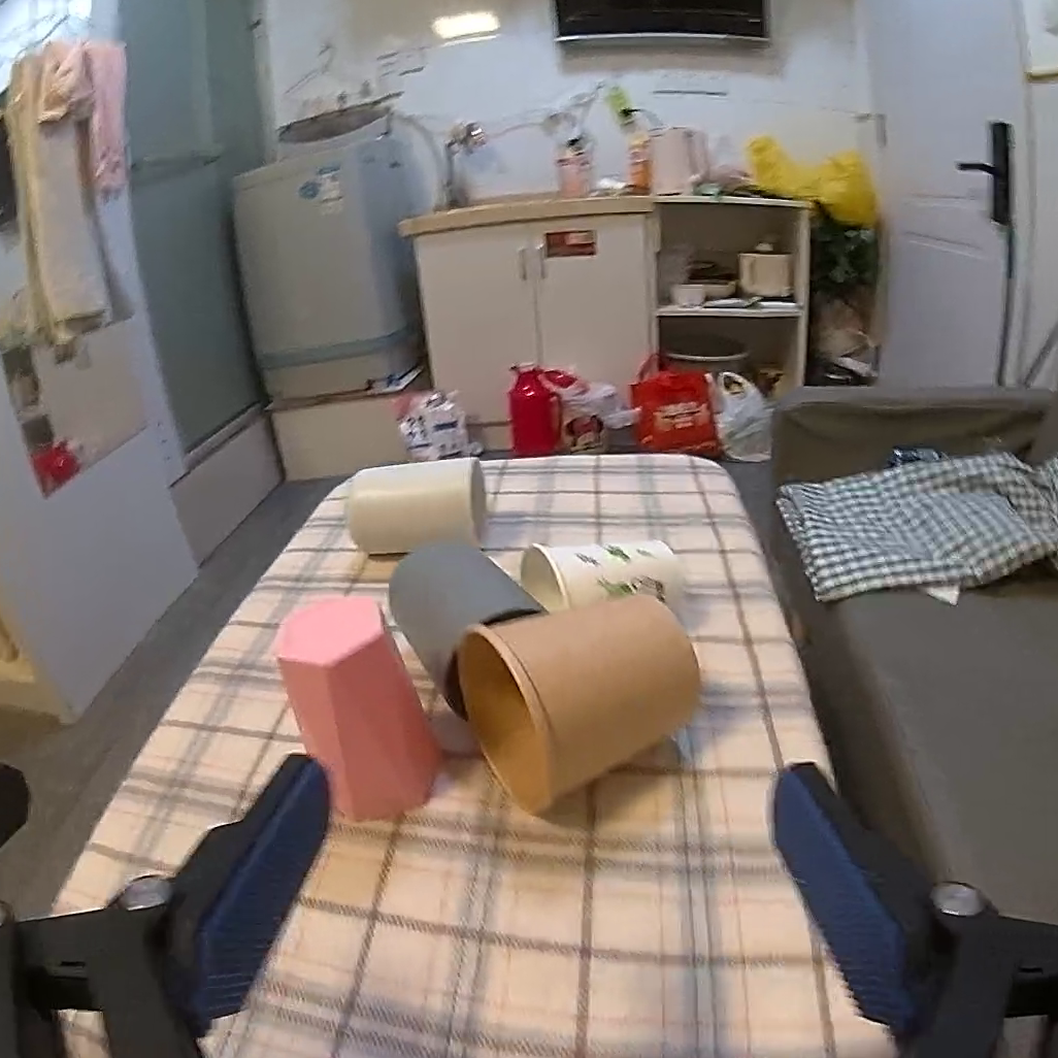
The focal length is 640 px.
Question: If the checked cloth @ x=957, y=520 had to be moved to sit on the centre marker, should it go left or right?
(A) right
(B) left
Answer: B

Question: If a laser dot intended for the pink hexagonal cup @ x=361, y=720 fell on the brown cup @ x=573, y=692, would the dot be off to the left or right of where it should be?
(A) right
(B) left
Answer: A

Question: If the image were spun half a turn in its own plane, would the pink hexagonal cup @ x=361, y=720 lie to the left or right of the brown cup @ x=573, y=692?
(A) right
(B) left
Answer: A

